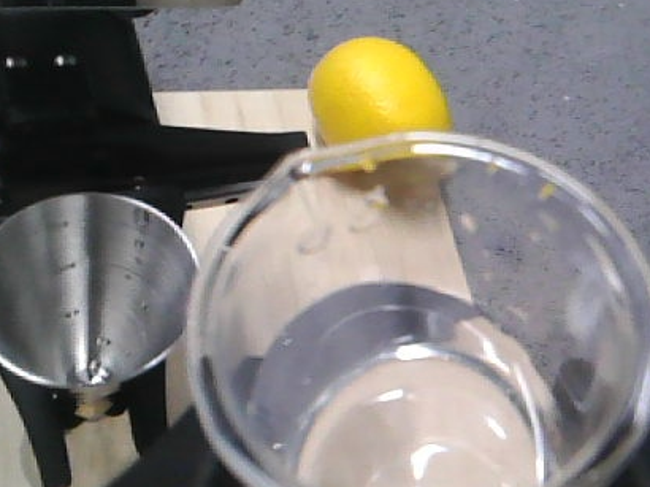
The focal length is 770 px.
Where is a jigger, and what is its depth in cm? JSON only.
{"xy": [83, 289], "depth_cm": 18.4}
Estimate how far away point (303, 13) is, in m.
0.495
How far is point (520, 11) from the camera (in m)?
0.567
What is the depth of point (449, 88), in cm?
50.0
